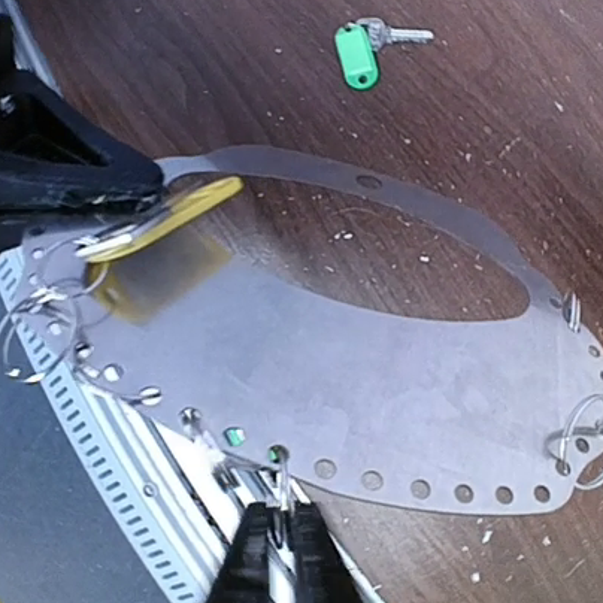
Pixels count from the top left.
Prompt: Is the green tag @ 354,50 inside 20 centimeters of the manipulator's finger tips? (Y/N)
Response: N

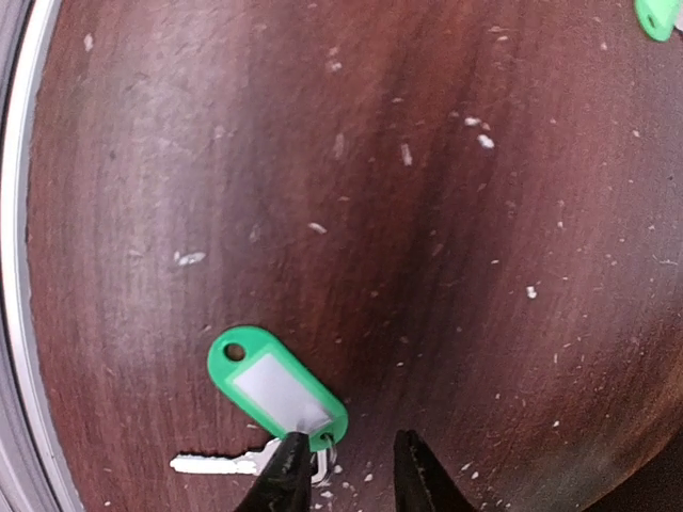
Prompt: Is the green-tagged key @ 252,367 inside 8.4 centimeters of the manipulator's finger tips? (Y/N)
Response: Y

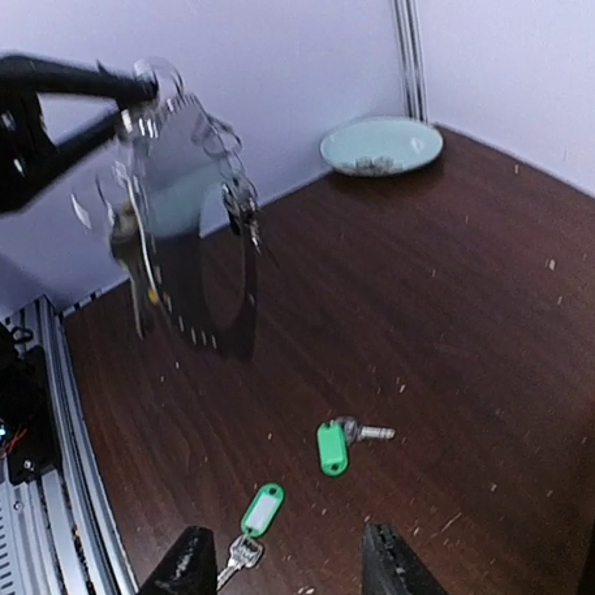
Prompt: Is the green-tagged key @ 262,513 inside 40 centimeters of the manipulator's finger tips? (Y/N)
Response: Y

